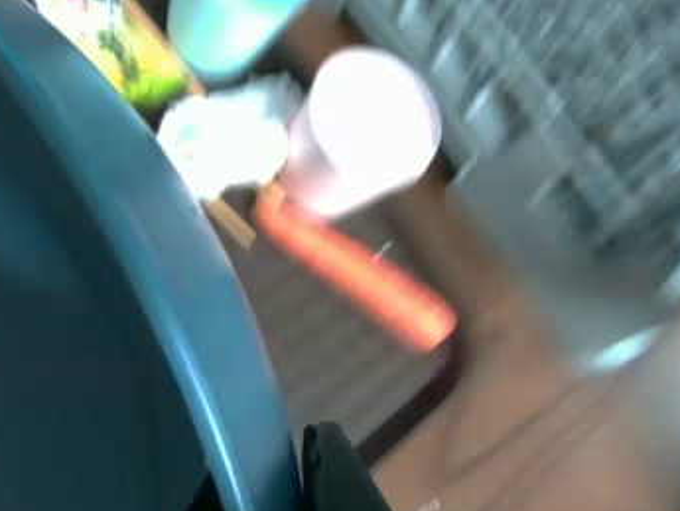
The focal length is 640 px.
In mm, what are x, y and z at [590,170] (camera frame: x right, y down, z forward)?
(147, -51, 389)

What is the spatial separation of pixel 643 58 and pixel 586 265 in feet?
0.91

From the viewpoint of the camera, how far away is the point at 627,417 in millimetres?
479

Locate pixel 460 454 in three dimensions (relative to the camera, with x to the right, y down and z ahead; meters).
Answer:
(0.073, 0.122, 0.405)

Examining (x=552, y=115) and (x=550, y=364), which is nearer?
(x=552, y=115)

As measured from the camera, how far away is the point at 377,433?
1.248ft

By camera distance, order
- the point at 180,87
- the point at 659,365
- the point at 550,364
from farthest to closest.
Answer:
the point at 659,365 → the point at 550,364 → the point at 180,87

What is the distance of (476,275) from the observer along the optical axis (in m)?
0.46

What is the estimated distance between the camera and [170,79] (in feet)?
1.25

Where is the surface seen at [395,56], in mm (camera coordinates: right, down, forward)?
(37, -139, 444)

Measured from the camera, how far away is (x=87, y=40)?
0.36m

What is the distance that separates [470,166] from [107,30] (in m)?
0.25

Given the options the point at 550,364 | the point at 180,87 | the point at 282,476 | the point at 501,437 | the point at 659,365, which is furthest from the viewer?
the point at 659,365

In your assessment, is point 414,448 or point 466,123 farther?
point 466,123

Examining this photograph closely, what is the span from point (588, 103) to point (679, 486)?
300 millimetres

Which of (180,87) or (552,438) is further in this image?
(552,438)

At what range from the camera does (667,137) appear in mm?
563

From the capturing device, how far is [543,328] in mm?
468

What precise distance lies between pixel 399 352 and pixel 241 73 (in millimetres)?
206

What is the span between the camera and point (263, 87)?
1.281ft

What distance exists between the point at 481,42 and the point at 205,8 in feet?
0.57

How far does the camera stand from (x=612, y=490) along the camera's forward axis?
1.481 ft

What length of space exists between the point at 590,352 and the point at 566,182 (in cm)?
12.5
